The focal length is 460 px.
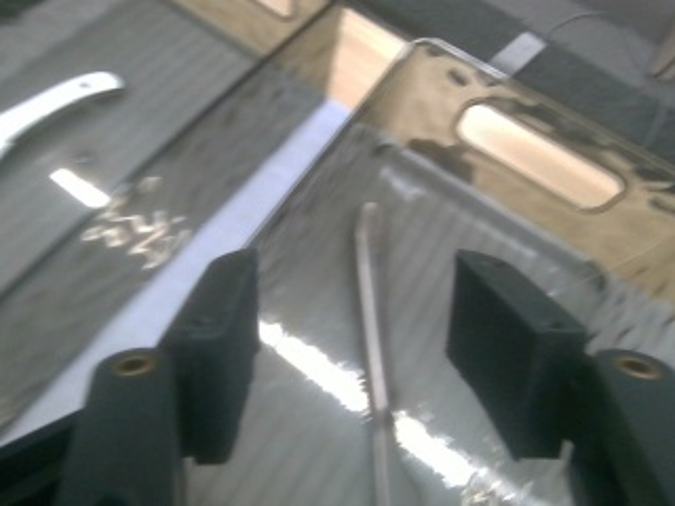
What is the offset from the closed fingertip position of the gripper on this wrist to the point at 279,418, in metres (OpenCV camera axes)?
(-0.029, 0.068, 0.094)

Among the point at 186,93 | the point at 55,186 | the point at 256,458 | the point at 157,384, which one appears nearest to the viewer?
the point at 157,384

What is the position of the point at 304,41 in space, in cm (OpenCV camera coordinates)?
(-1.5, -9.7, 20.9)

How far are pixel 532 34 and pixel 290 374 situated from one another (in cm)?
143.2

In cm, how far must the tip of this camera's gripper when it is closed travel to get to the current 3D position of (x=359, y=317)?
12.2

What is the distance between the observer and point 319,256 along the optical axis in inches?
9.50

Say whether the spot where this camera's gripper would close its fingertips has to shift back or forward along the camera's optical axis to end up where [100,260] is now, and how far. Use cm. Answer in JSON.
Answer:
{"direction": "forward", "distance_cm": 5.7}

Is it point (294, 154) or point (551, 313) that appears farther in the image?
point (294, 154)

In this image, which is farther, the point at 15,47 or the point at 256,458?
the point at 15,47

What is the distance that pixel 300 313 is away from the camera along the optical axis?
0.228 m

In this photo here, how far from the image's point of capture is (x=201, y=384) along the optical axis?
0.069m

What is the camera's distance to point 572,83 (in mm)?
1277

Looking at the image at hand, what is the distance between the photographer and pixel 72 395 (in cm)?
19.6

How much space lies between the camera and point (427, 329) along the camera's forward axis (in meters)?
0.234

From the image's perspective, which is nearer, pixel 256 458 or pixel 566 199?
pixel 256 458

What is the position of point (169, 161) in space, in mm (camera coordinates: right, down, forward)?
(-64, -35, 171)

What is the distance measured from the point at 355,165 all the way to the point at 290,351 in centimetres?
9.8

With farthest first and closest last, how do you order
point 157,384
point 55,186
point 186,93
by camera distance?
point 186,93
point 55,186
point 157,384

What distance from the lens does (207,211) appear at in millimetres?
229

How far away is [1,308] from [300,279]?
0.130 metres

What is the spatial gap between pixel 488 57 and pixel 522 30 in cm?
16.7

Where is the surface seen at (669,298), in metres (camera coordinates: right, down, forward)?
(0.139, 0.019, 0.199)

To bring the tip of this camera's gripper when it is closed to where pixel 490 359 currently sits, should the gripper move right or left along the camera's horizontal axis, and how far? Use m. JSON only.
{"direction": "right", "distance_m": 0.024}

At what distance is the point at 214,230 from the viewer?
0.237m

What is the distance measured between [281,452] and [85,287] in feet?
0.354

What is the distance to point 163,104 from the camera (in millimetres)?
263

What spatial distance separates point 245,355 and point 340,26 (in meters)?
0.201
